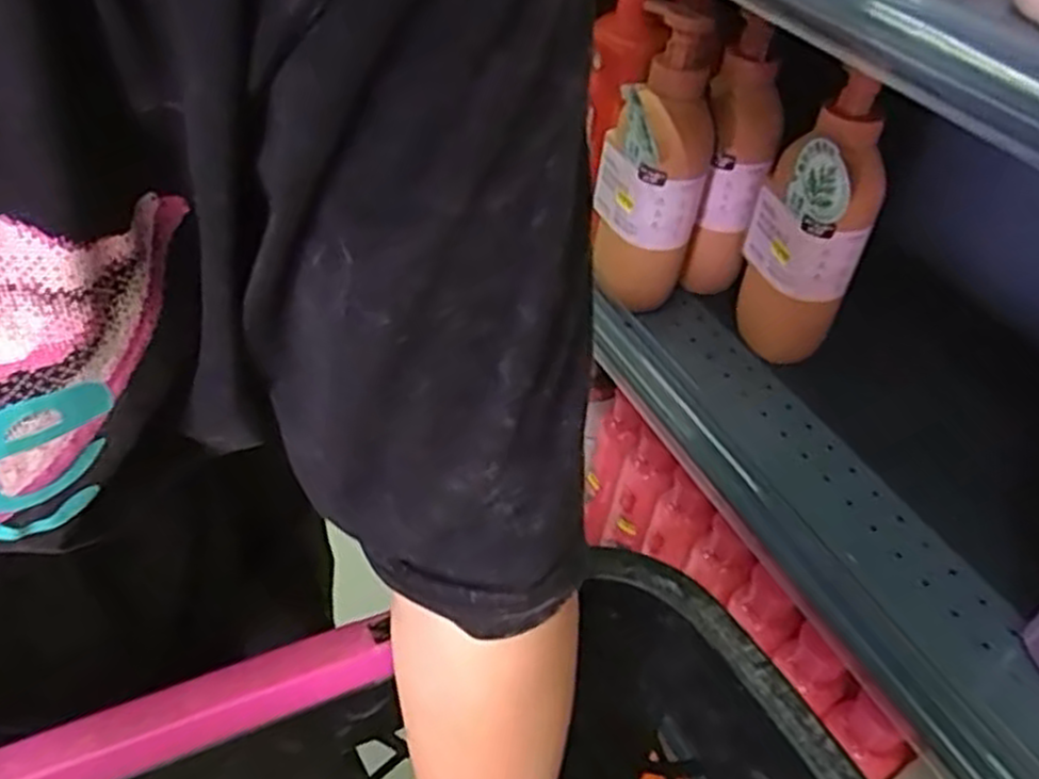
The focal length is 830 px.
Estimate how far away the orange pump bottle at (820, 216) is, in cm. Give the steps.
Edges: (874, 78), (758, 356)
True size: about 23.9 cm
Size in pixels = sqrt((874 - 758)^2 + (356 - 78)^2) = 301 px
Distance = focal length * true size / size in pixels = 830 * 23.9 / 301 = 65.9 cm
